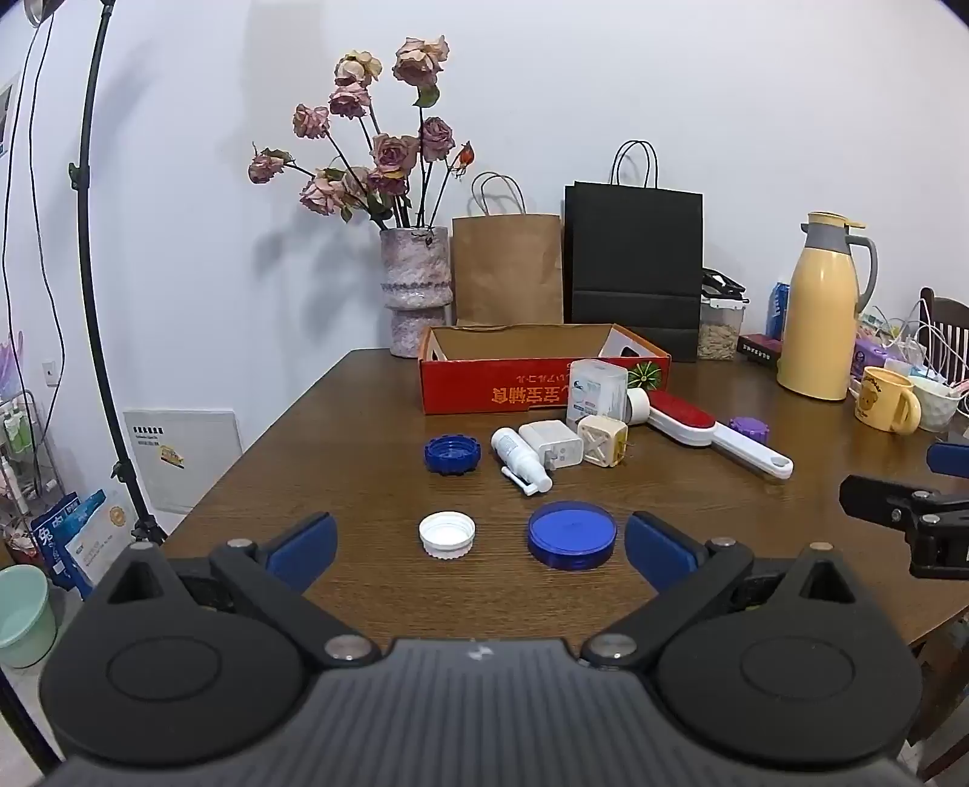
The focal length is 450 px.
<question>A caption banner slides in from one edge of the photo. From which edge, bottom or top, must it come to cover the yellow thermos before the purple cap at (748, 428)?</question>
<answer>top</answer>
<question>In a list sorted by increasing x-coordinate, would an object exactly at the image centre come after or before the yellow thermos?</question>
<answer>before</answer>
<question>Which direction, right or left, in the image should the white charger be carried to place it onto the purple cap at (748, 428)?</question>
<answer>right</answer>
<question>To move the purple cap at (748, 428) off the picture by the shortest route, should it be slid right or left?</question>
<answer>right</answer>
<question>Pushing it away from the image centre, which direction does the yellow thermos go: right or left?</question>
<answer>right</answer>
